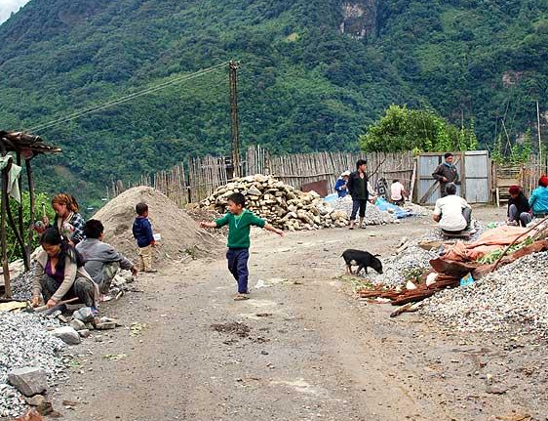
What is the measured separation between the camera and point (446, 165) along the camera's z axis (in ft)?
59.0

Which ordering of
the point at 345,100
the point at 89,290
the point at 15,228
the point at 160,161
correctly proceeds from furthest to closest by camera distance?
1. the point at 345,100
2. the point at 160,161
3. the point at 15,228
4. the point at 89,290

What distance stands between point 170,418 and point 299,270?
7.61m

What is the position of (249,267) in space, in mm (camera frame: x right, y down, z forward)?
(-451, 1026, 13418)

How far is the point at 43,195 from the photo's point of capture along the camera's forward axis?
27.2 meters

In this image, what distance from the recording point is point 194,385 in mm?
6214

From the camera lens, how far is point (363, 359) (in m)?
7.00

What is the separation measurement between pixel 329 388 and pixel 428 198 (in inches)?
863

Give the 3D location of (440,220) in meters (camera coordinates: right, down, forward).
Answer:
(2.86, 0.17, 12.81)

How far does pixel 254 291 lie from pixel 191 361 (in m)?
3.73

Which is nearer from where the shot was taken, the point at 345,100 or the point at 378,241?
the point at 378,241

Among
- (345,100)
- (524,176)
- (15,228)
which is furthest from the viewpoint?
(345,100)

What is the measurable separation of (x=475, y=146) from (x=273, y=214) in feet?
58.2

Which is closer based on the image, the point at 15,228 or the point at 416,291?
the point at 416,291

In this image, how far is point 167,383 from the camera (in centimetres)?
629

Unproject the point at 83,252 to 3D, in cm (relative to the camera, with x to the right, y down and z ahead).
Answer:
(-255, 56, 983)

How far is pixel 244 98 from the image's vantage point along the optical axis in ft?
161

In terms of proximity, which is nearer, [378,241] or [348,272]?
[348,272]

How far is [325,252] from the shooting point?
15.3 m

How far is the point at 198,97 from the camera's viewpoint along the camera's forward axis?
157ft

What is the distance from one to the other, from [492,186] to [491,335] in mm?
20155

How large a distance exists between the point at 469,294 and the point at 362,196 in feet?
32.2

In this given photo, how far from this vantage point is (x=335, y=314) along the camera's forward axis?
9195 mm
